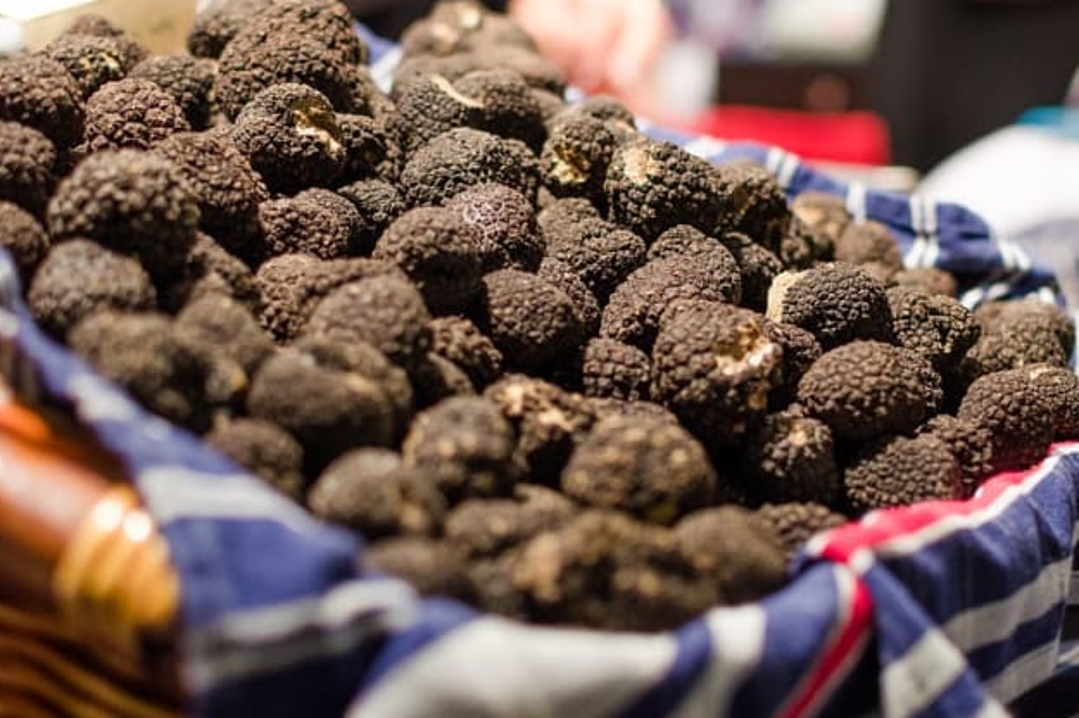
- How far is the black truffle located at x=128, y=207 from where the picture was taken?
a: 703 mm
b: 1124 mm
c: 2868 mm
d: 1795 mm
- a
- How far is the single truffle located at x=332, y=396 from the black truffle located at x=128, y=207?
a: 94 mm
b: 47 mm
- a
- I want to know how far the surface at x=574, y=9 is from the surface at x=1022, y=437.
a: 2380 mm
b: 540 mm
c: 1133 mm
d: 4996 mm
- b
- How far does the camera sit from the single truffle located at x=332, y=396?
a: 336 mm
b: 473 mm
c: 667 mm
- c
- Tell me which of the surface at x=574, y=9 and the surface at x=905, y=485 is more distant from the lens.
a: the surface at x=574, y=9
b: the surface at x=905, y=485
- a
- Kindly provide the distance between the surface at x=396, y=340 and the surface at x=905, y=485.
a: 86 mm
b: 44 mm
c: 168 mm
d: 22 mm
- c
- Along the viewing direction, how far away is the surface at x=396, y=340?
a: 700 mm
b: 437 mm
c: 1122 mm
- a
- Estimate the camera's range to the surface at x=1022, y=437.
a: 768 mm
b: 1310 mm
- a
